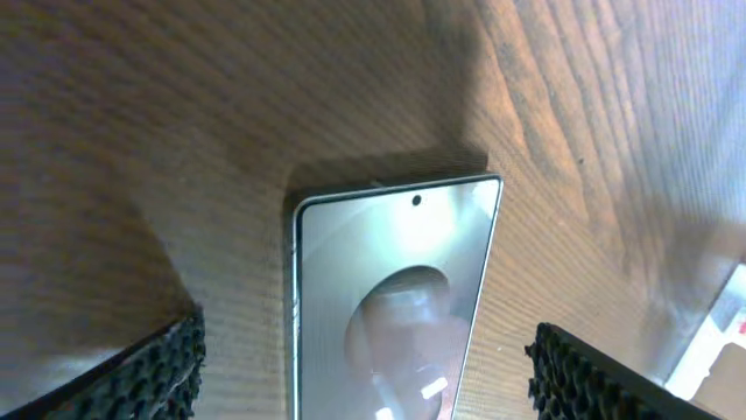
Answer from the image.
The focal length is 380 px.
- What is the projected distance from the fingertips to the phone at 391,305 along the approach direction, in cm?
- That'd be 2.9 centimeters.
